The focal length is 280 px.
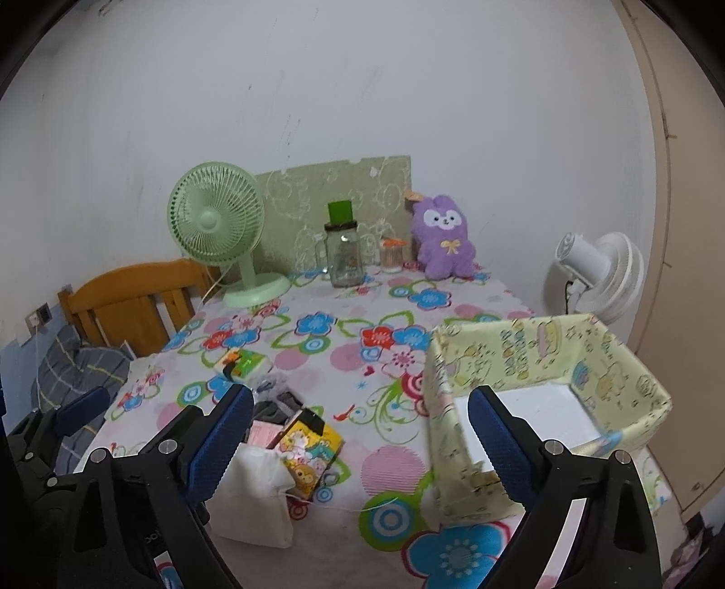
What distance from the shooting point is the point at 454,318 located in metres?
0.451

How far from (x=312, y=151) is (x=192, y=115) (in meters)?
0.381

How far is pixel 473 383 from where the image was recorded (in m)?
0.267

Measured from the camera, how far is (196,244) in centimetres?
48.0

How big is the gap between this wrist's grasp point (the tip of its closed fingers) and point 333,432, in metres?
0.142

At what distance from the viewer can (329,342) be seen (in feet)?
1.402

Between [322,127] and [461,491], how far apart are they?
73.2 centimetres

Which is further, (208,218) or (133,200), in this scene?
(133,200)

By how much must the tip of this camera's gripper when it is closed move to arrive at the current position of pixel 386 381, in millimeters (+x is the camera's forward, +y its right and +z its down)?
(207, 31, 51)

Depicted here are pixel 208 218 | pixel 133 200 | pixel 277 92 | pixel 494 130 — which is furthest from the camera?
pixel 133 200

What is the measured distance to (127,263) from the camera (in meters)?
0.704

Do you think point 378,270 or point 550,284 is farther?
point 550,284

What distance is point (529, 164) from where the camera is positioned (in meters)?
0.603

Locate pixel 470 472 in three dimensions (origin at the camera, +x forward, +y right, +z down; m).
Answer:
(0.120, 0.057, 0.084)

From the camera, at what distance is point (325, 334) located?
451 mm

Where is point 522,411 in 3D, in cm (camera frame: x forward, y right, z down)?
(24.4, 17.1, 10.5)

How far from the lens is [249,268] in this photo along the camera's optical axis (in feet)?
2.033

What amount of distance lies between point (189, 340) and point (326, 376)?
323 mm

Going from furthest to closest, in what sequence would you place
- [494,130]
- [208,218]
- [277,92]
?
1. [494,130]
2. [277,92]
3. [208,218]

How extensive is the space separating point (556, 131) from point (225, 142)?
0.941 meters

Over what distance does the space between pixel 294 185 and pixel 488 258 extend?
1.862 ft

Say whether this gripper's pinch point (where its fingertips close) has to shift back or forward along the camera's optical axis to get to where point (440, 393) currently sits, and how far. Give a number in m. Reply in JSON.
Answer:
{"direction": "forward", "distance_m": 0.053}

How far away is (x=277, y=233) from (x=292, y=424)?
58.5 centimetres

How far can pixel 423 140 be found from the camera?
0.594 metres

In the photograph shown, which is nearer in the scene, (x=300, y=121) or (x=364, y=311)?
(x=364, y=311)

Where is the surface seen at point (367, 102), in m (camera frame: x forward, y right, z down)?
(0.549, 0.018, -0.513)

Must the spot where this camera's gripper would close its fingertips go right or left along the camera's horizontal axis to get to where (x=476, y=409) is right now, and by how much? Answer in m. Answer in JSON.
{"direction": "right", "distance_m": 0.046}
